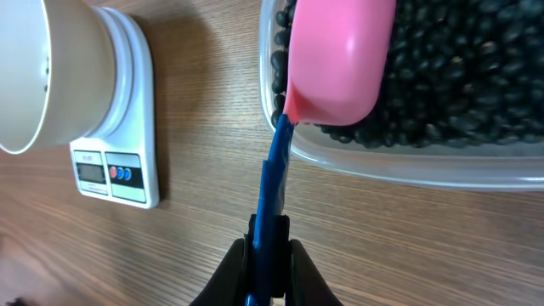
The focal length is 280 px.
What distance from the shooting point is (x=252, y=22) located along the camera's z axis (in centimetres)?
23.4

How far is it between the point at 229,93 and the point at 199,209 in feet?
0.397

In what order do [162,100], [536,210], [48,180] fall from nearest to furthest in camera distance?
[536,210]
[162,100]
[48,180]

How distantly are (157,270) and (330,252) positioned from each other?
21.8 cm

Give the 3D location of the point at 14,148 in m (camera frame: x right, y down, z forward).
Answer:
(-0.243, -0.004, 0.260)

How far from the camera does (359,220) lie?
201 millimetres

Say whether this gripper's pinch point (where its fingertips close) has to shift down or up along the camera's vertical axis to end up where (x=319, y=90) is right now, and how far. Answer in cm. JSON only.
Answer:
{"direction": "up", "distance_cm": 6.3}

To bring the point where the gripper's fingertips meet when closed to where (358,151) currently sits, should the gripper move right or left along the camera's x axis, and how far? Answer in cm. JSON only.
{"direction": "right", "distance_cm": 4.6}

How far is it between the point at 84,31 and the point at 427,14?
0.257 meters

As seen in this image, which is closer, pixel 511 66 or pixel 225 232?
pixel 511 66

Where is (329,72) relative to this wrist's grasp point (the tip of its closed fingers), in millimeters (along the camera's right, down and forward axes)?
(27, -70, 26)

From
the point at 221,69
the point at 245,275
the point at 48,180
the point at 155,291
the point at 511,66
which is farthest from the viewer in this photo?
the point at 48,180

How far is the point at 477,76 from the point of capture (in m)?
0.132

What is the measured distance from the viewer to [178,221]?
29.7 cm

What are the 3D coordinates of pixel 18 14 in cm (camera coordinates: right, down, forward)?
(-25.7, -14.2, 28.0)

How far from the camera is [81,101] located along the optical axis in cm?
23.6

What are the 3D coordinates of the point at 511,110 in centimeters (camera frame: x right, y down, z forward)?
(11.2, -1.9, 12.6)

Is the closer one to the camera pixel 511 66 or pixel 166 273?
pixel 511 66

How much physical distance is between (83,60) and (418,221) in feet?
0.940

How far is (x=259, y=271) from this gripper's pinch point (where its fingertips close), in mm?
15

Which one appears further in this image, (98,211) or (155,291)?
(98,211)

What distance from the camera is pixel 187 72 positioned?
0.275m

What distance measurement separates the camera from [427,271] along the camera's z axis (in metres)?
0.181

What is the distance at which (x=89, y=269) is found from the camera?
403 millimetres

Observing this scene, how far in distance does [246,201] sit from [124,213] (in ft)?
0.633

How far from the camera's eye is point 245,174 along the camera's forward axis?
0.249 m

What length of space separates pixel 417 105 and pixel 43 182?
1.843 feet
